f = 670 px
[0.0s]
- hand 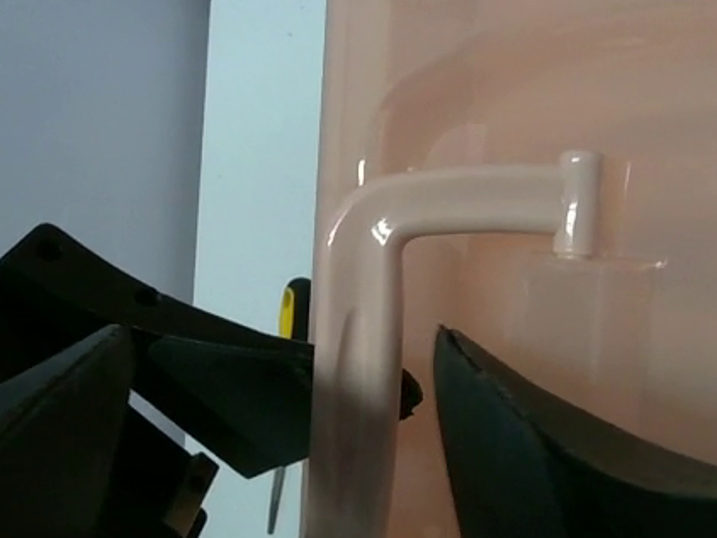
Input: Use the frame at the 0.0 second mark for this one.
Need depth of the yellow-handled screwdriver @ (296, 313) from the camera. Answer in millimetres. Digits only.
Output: 553
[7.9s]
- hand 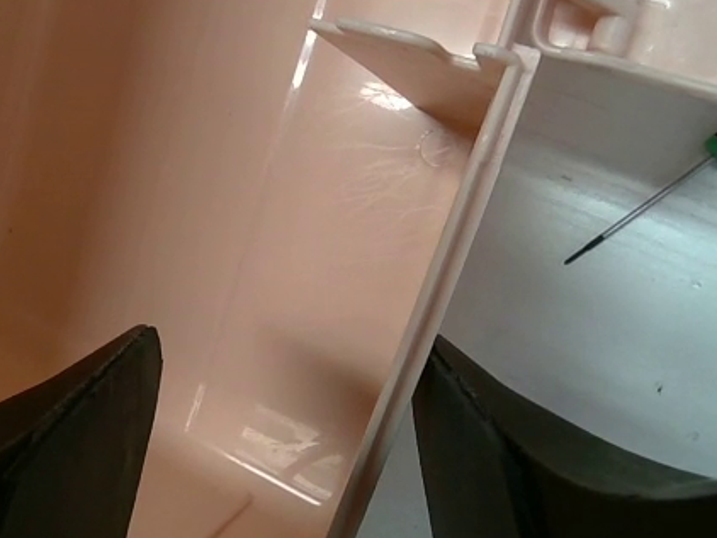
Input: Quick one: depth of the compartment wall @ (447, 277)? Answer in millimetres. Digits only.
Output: 115
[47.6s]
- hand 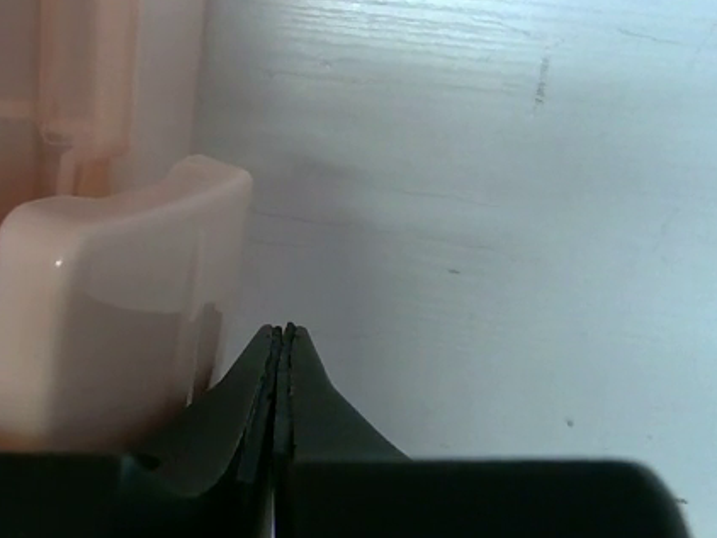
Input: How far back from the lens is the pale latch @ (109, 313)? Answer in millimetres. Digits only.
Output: 89
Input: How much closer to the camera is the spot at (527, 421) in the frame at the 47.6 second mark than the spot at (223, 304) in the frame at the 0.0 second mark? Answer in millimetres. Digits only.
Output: 474
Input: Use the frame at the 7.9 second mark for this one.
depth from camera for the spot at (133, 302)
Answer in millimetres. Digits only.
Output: 257
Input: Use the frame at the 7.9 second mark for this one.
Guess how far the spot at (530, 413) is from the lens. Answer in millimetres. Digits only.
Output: 98
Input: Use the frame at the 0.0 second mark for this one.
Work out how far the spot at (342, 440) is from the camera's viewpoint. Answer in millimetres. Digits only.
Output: 147
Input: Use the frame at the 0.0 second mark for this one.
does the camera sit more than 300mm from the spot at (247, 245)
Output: yes
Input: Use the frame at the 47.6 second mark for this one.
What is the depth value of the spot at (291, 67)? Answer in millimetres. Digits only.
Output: 195
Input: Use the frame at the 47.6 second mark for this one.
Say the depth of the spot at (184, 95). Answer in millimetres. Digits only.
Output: 188
